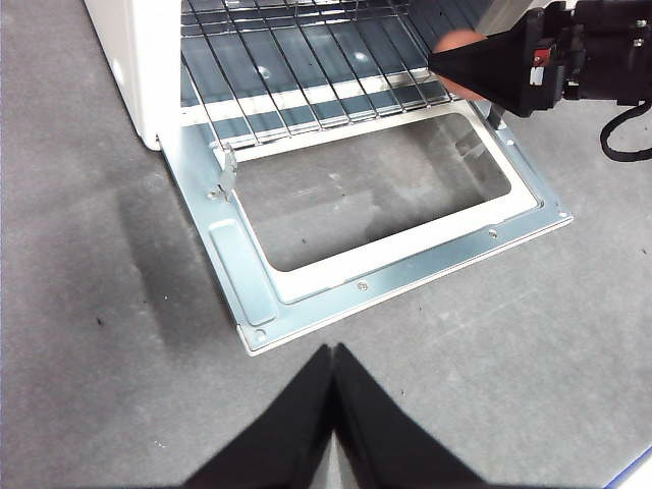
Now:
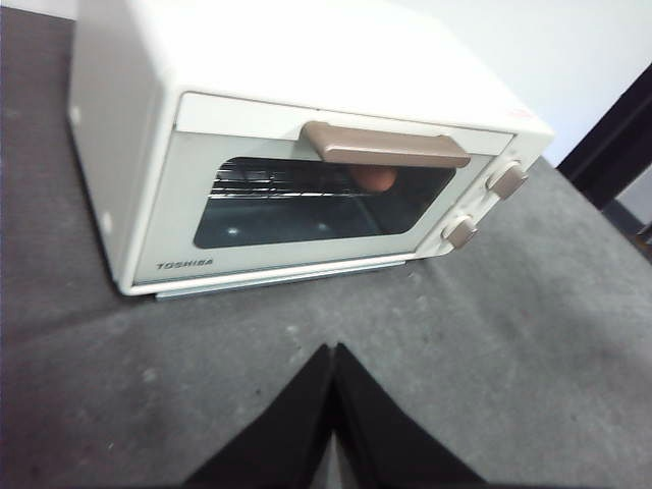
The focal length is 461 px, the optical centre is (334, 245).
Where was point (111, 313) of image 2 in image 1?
[148, 171]
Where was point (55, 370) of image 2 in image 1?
[102, 230]
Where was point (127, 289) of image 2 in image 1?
[156, 146]
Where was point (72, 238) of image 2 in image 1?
[97, 95]
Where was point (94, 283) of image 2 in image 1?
[126, 142]
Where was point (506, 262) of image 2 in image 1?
hidden
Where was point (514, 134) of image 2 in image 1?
out of view
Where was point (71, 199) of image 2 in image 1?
[88, 51]
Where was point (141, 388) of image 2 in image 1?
[187, 243]
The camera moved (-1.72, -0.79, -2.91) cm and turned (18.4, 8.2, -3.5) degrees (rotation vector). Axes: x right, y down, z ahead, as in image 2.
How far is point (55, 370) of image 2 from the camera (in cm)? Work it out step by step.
In image 1: (102, 230)
Lens distortion: small
Corrected for the turn = (102, 230) rotated by (-18.4, -8.2, 3.5) degrees = (-3, 369)
Shift in x = -3 - 55 = -58 px
Pixels from centre = -3 - 334 = -337 px
Depth = (focal length × move right - pixels from centre × move ahead) / shift = (461 × (-1.72) - (-337) × (-2.91)) / (-58) = (-792.92 - 980.67) / (-58) = -1773.59 / (-58) = 30.6 cm
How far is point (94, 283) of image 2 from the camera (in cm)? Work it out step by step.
In image 1: (126, 142)
Lens distortion: small
Corrected for the turn = (126, 142) rotated by (-18.4, -8.2, 3.5) degrees = (49, 275)
Shift in x = 49 - 94 = -45 px
Pixels from centre = 49 - 334 = -285 px
Depth = (focal length × move right - pixels from centre × move ahead) / shift = (461 × (-1.72) - (-285) × (-2.91)) / (-45) = (-792.92 - 829.35) / (-45) = -1622.27 / (-45) = 36.1 cm
